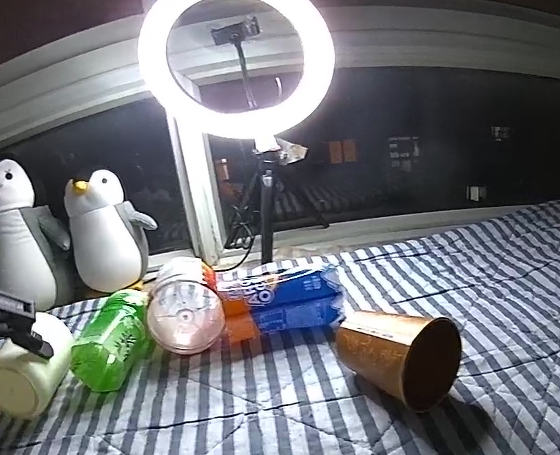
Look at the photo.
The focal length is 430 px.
**Question:** Is the spot at [171, 265] less than 100 centimeters out from the lens?
**Answer:** Yes.

**Question:** Is the spot at [212, 130] less than 90 centimeters out from the lens?
**Answer:** Yes.

**Question:** Is the spot at [538, 53] less than 100 centimeters out from the lens?
**Answer:** Yes.

**Question:** Is the spot at [306, 127] less than 60 centimeters out from the lens?
**Answer:** No.

**Question:** Is the spot at [225, 440] less than 20 centimeters out from the lens?
**Answer:** No.

**Question:** Is the spot at [221, 240] less than 100 centimeters out from the lens?
**Answer:** Yes.

